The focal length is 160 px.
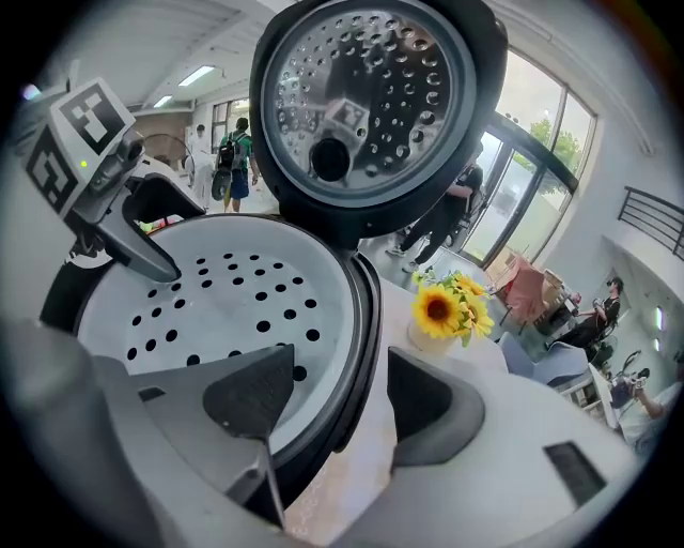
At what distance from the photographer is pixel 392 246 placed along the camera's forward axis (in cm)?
234.9

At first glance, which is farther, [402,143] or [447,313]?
[447,313]

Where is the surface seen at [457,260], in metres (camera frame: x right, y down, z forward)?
(2.232, -0.179, 2.710)

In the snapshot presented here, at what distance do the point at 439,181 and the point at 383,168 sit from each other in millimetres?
55

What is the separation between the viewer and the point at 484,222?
7.678 ft

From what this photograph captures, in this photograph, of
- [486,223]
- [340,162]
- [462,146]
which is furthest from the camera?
[486,223]

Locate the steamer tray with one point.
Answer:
[214, 300]

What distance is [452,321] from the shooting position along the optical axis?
0.764 ft

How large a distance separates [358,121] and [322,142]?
0.047 metres

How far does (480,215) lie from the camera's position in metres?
2.320

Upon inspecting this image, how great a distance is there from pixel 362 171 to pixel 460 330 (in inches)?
10.84

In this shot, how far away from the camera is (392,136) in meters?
0.124

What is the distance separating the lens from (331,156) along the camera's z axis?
0.496 ft

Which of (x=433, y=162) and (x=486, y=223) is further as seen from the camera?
(x=486, y=223)

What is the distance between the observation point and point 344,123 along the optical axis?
0.126 metres

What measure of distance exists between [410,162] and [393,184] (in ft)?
0.097

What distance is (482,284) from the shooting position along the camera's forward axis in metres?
2.310

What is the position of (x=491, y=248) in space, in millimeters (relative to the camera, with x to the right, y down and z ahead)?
(2945, -417, 2498)
